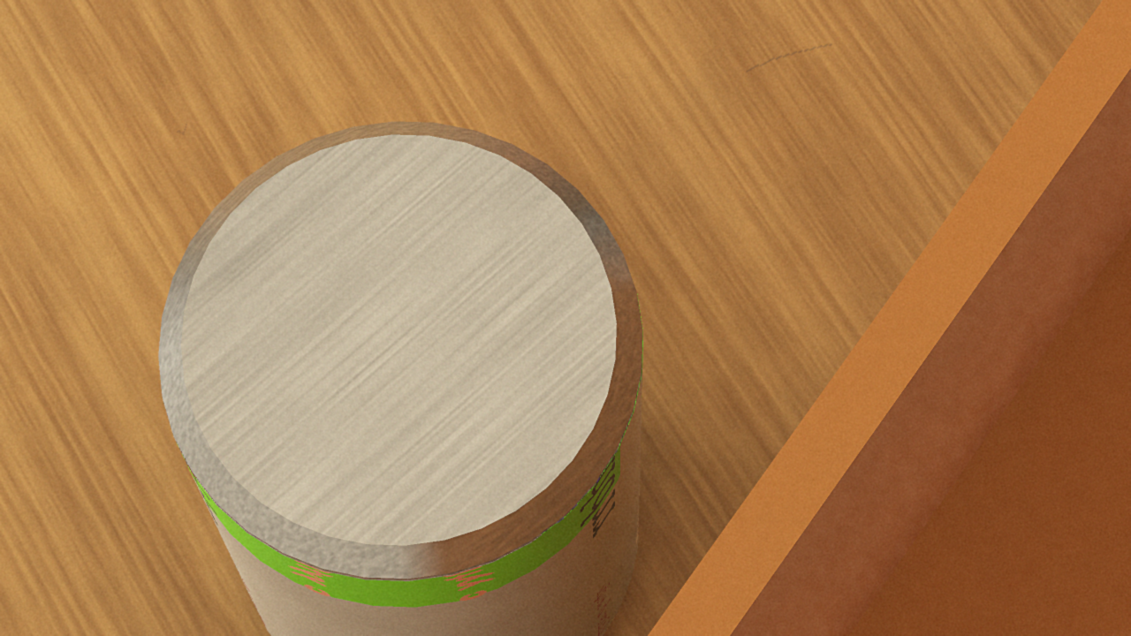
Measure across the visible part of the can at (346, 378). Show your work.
Actual size ≈ 7.3 cm
Opposite edges: (161, 378), (641, 378)
Size in the image = 641 - 161 = 480 px
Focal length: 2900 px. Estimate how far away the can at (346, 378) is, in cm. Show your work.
Depth = focal length · actual size / size in the image = 2900 · 7.3 / 480 = 44.1 cm
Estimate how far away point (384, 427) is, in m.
0.43
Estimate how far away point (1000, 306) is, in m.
0.42
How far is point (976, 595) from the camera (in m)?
0.53
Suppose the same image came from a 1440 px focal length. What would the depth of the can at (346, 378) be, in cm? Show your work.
Depth = focal length · actual size / size in the image = 1440 · 7.3 / 480 = 21.9 cm
